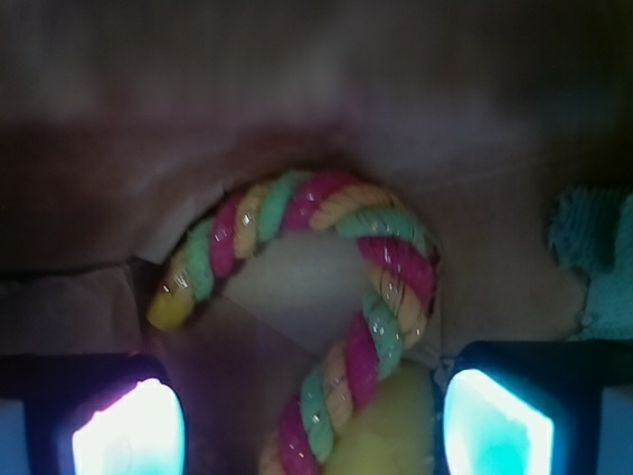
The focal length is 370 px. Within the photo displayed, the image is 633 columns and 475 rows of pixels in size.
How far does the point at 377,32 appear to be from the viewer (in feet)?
0.382

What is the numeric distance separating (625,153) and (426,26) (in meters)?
0.073

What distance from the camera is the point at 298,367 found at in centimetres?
13.2

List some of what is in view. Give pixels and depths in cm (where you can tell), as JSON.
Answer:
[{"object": "yellow sponge", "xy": [387, 457], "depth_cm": 9.7}, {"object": "multicolored rope", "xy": [376, 312]}]

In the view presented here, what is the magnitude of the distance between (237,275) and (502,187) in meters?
0.095

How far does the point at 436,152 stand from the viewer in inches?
4.76

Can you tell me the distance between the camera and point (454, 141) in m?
0.120

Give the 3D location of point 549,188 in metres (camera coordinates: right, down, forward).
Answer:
(0.073, -0.016, 0.116)

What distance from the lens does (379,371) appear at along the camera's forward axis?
101 mm

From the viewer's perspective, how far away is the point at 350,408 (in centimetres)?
10.1

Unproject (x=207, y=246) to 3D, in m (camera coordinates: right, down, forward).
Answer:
(-0.035, 0.003, 0.118)

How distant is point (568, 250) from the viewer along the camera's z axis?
0.113 metres

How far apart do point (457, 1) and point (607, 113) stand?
0.191 ft

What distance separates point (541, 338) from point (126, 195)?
0.479 ft

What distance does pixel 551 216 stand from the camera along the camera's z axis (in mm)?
116
